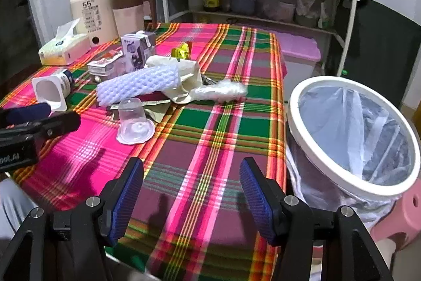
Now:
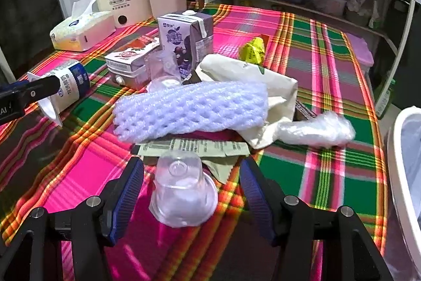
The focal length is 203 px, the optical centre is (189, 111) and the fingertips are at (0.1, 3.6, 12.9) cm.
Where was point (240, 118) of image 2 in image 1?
[162, 83]
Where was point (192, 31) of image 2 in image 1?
[141, 43]
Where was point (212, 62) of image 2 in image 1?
[153, 60]
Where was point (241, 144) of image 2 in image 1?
[166, 100]
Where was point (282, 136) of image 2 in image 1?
[193, 95]
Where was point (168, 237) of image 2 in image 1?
[126, 150]
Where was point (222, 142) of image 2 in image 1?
[157, 101]
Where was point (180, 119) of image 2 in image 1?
[132, 88]
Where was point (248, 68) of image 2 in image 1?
[171, 60]
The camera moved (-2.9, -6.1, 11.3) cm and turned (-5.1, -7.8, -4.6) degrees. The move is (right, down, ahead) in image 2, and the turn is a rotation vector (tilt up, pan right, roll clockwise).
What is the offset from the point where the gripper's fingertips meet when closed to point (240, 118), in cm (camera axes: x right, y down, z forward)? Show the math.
Same point in image 1: (162, 83)
Lens distortion: small
Without the rotation = (162, 83) rotated by (5.1, 7.8, 4.6) degrees = (193, 64)
Parallax in y = 64 - 118 = -54 px
Pixels from centre = 64 - 111 = -47 px
Depth = (focal length * move down - pixels from centre * move ahead) / parallax = (203 * (-6.1) - (-47) * 11.3) / (-54) = (-1238.3 - (-531.1)) / (-54) = -707.2 / (-54) = 13.1 cm
Right of the camera = (x - centre x) * depth / focal length = (240 - 189) * 13.1 / 203 = 3.3 cm
Down from the camera = (y - centre y) * depth / focal length = (118 - 111) * 13.1 / 203 = 0.5 cm
Offset = (right, down, depth) - fingertips = (3.3, 0.5, 13.1) - (0.1, 3.6, 12.9) = (3.2, -3.1, 0.2) cm
Between the fingers? no
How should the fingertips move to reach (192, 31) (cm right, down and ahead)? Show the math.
Same point in image 1: (141, 43)
Lens distortion: too large to triangulate
Depth ~ 18.3 cm
Right of the camera ~ 0.2 cm
Down from the camera ~ -7.6 cm
Offset = (right, down, depth) - fingertips = (0.2, -7.6, 18.3) - (0.1, 3.6, 12.9) = (0.1, -11.2, 5.4) cm
Between the fingers? no
